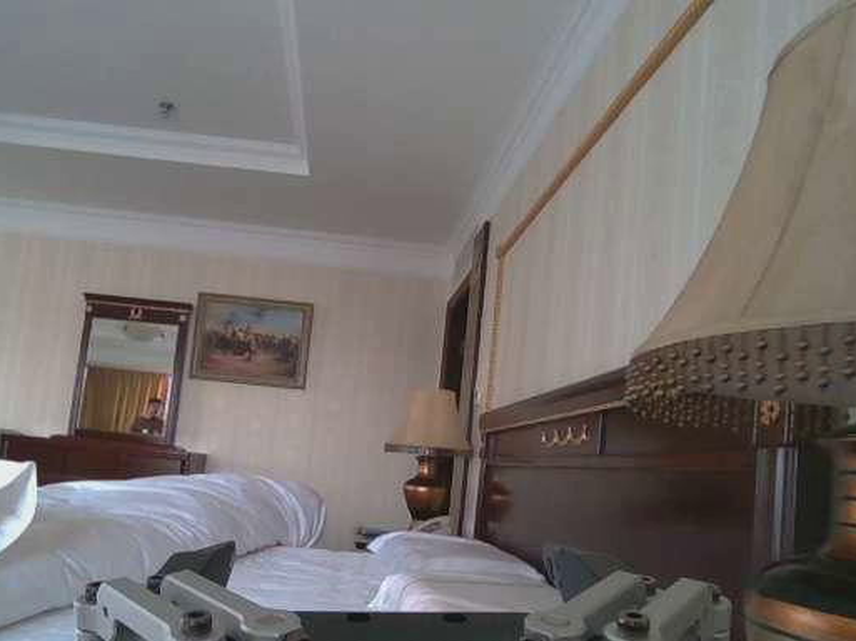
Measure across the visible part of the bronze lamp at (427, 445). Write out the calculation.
Physical size: about 55.5 cm
Edges: (412, 396), (446, 508)
Size in the image = sqrt((446 - 412)^2 + (508 - 396)^2) = 117 px
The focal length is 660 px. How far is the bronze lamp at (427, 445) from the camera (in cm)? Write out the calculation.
Depth = focal length * physical size / size in the image = 660 * 55.5 / 117 = 313.1 cm
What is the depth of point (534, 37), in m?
2.29
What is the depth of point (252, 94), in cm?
303.0
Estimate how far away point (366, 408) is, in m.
4.38
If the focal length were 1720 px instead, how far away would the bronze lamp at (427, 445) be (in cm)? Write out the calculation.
Depth = focal length * physical size / size in the image = 1720 * 55.5 / 117 = 815.9 cm
